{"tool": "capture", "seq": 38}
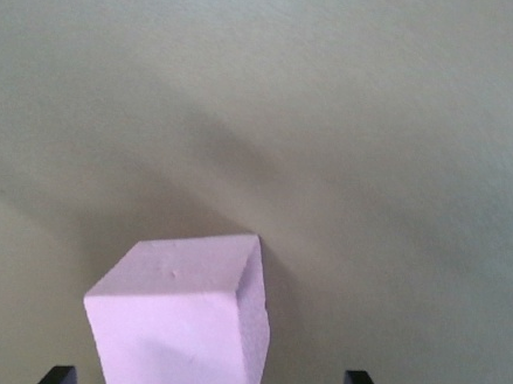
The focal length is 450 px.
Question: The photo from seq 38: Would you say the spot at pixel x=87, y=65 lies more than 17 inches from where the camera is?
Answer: no

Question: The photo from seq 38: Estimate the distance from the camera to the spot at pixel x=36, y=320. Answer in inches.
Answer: approx. 9.9 inches

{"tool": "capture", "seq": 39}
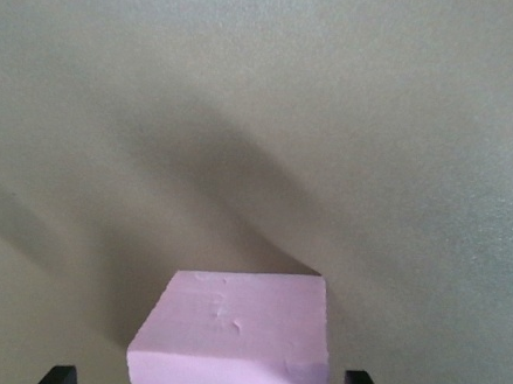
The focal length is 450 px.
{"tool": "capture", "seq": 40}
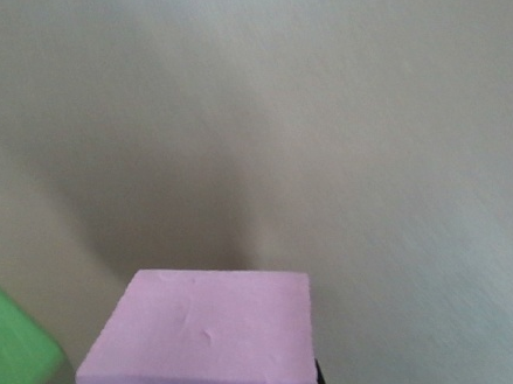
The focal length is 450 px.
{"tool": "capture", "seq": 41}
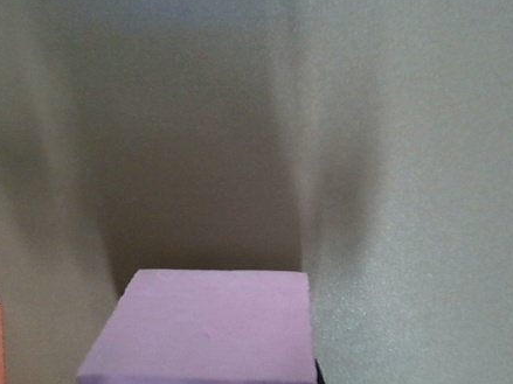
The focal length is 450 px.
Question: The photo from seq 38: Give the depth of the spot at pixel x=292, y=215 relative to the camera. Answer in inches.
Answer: approx. 8.5 inches

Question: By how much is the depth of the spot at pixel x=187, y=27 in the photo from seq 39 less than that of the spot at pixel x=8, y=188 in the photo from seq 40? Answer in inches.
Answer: 2.4 inches

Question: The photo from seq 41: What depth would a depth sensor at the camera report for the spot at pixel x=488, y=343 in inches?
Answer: approx. 7.0 inches

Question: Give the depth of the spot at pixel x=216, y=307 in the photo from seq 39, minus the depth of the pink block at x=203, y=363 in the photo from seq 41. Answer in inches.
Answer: 1.9 inches

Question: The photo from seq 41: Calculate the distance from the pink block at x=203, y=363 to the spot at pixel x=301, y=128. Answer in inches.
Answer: approx. 3.4 inches

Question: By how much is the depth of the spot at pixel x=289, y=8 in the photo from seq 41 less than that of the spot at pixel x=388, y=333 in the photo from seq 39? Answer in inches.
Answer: 1.6 inches

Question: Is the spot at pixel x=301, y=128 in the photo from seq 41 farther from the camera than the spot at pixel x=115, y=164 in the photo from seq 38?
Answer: no

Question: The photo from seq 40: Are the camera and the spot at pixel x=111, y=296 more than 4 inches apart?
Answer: yes

